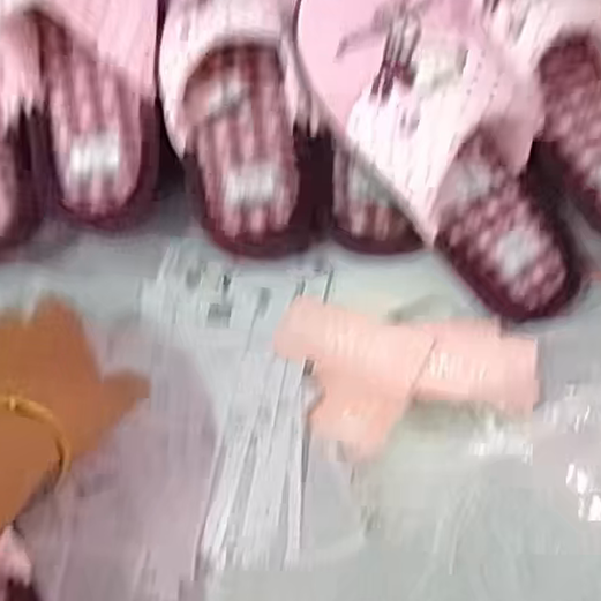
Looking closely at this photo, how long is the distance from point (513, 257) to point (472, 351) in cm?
7.0

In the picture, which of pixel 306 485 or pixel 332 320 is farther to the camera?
pixel 332 320

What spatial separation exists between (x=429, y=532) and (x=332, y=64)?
282 mm

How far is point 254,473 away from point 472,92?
252 mm

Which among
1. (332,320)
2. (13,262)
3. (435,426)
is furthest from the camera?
(13,262)

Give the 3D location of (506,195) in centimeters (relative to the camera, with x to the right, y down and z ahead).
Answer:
(13.6, -6.9, 52.2)

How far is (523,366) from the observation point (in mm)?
482

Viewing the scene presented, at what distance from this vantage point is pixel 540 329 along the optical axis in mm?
507

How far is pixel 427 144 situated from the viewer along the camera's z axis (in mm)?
468

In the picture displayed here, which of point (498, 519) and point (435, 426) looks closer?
point (498, 519)

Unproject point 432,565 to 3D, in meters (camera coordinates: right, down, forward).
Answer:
(0.069, 0.139, 0.414)

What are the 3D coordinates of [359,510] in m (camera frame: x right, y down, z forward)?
(0.033, 0.115, 0.438)

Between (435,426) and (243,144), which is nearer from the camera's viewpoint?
(435,426)

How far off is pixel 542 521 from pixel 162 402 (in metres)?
0.23

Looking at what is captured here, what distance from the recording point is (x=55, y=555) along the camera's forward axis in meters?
0.43

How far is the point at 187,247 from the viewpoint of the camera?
0.58 meters

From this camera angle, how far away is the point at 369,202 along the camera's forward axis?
1.774 ft

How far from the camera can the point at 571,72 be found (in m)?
0.54

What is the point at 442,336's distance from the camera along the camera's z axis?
501 millimetres

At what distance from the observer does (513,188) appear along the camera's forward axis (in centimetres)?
52.3

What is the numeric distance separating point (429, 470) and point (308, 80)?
0.818ft

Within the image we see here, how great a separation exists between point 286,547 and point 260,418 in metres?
0.08

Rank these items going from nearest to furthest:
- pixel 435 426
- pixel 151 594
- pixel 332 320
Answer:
pixel 151 594, pixel 435 426, pixel 332 320
